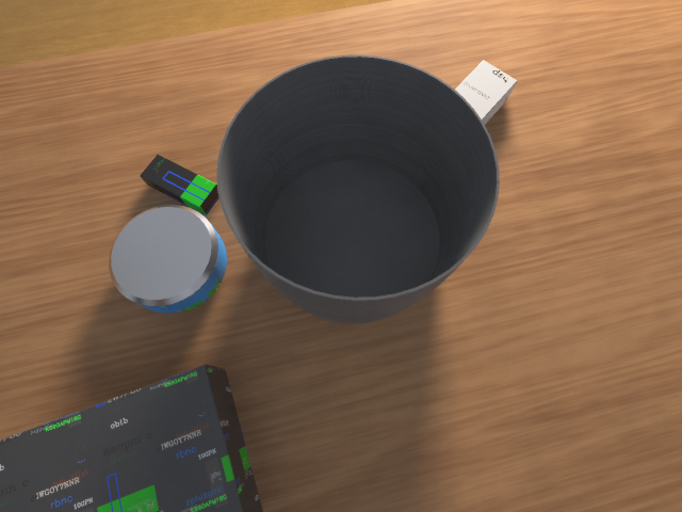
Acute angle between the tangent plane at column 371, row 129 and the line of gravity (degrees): 5
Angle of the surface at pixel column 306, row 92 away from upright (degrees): 1
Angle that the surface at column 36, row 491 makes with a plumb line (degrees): 90
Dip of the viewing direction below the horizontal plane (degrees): 70
